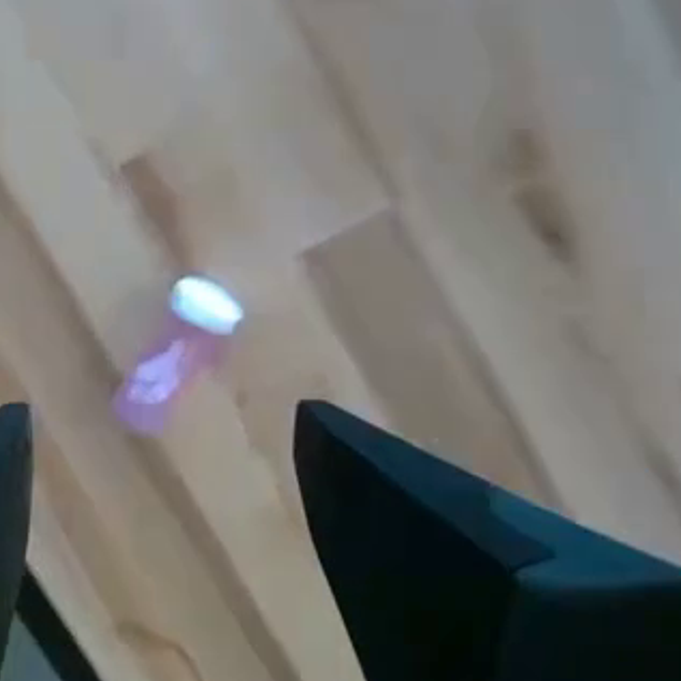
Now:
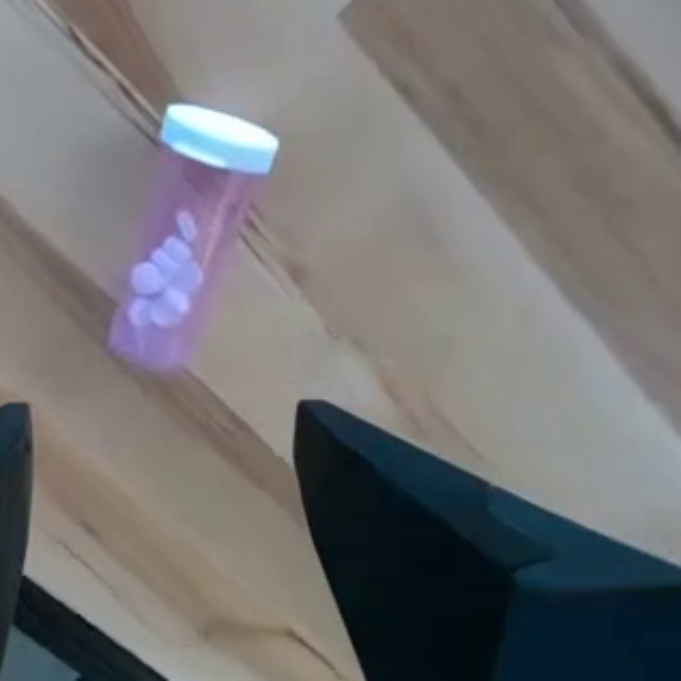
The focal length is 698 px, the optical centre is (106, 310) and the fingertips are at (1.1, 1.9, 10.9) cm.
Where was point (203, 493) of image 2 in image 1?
[145, 523]
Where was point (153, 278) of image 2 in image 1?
[150, 374]
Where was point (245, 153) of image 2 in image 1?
[218, 319]
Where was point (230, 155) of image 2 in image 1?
[208, 319]
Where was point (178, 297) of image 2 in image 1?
[162, 390]
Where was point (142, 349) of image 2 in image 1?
[131, 415]
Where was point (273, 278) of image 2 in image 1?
[224, 396]
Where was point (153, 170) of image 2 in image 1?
[167, 309]
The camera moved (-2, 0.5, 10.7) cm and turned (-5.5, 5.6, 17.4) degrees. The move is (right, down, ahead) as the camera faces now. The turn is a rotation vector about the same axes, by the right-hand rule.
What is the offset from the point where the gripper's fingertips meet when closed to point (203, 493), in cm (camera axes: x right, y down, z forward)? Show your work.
In image 1: (145, 523)
Lens distortion: small
Corrected for the turn = (145, 523) rotated by (5.5, -5.6, -17.4) degrees = (128, 441)
Shift in x = 128 − 203 = -75 px
Pixels from centre = 128 − 106 = 22 px
Depth = (focal length × move right − pixels from centre × move ahead) / shift = (698 × (-2) − 22 × 10.7) / (-75) = (-1396 − 235.4) / (-75) = -1631.4 / (-75) = 21.8 cm
Right of the camera = (x − centre x) × depth / focal length = (203 − 106) × 21.8 / 698 = 3.0 cm
Down from the camera = (y − centre y) × depth / focal length = (493 − 310) × 21.8 / 698 = 5.7 cm
Offset = (right, down, depth) − fingertips = (3.0, 5.7, 21.8) − (1.1, 1.9, 10.9) = (1.9, 3.8, 10.9) cm
Between the fingers? no
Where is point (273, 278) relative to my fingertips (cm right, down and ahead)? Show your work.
In image 1: (224, 396)
Lens distortion: small
Corrected for the turn = (224, 396) rotated by (5.5, -5.6, -17.4) degrees = (165, 301)
Shift in x = 165 − 273 = -108 px
Pixels from centre = 165 − 106 = 59 px
Depth = (focal length × move right − pixels from centre × move ahead) / shift = (698 × (-2) − 59 × 10.7) / (-108) = (-1396 − 631.3) / (-108) = -2027.3 / (-108) = 18.8 cm
Right of the camera = (x − centre x) × depth / focal length = (273 − 106) × 18.8 / 698 = 4.5 cm
Down from the camera = (y − centre y) × depth / focal length = (278 − 310) × 18.8 / 698 = -0.9 cm
Offset = (right, down, depth) − fingertips = (4.5, -0.9, 18.8) − (1.1, 1.9, 10.9) = (3.4, -2.8, 7.9) cm
Between the fingers? no
